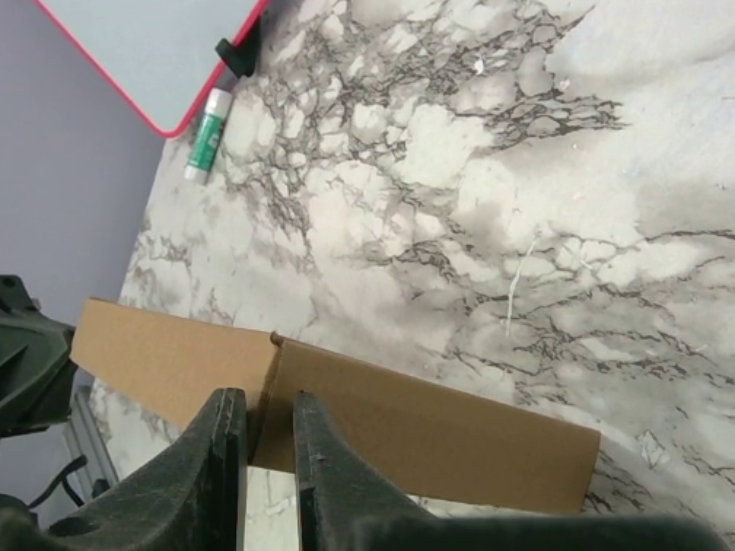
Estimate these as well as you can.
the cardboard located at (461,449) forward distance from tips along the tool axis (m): 0.005
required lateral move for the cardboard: right
